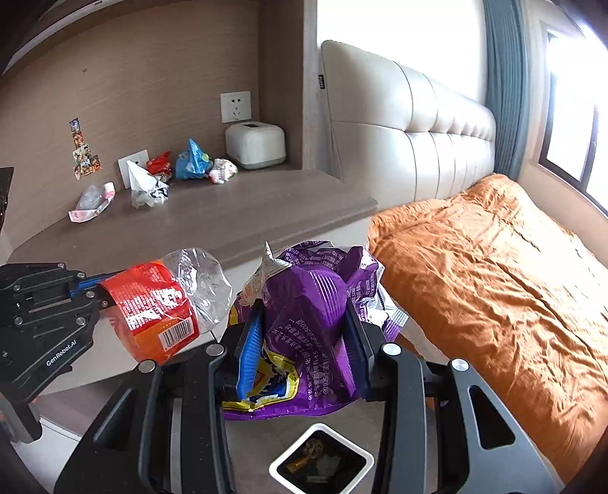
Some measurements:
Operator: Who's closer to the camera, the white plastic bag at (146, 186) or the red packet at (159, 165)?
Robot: white plastic bag
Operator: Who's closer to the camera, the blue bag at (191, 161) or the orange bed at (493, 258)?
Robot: blue bag
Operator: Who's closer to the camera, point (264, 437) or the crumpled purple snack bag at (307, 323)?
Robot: crumpled purple snack bag at (307, 323)
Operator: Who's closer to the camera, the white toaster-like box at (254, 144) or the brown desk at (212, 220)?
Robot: brown desk
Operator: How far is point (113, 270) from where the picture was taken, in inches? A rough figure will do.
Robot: 9
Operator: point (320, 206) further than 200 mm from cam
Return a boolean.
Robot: true
